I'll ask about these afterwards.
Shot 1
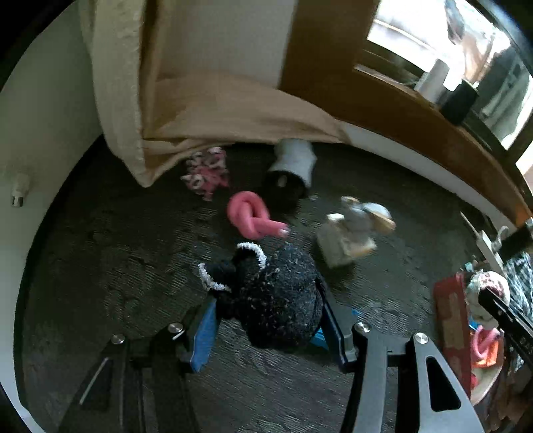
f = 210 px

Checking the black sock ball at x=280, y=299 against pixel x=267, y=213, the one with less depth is the black sock ball at x=280, y=299.
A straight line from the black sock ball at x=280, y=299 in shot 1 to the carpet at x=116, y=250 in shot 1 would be 23.1cm long.
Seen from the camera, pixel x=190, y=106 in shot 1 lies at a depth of 24.7cm.
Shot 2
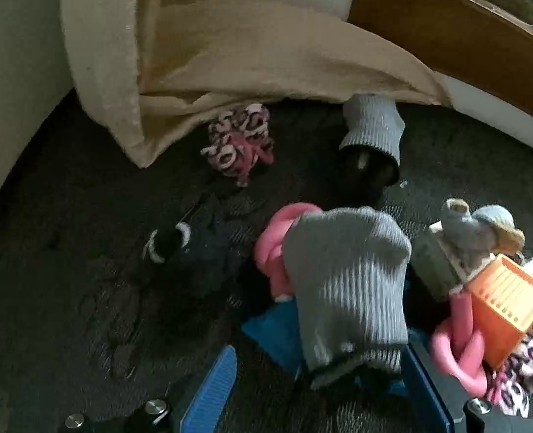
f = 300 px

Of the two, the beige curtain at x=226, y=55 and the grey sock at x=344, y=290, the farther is the beige curtain.
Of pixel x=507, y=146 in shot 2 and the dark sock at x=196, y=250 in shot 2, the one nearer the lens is the dark sock at x=196, y=250 in shot 2.
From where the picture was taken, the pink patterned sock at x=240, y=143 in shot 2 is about 24.0cm away.
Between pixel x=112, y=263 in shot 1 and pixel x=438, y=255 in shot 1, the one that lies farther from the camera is pixel x=438, y=255 in shot 1.
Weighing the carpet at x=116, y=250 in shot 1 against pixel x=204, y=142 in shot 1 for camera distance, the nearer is the carpet at x=116, y=250 in shot 1.
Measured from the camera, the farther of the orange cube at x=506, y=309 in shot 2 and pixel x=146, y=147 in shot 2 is pixel x=146, y=147 in shot 2.
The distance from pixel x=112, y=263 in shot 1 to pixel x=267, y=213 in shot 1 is 21.1cm.
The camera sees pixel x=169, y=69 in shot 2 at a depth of 26.0cm.
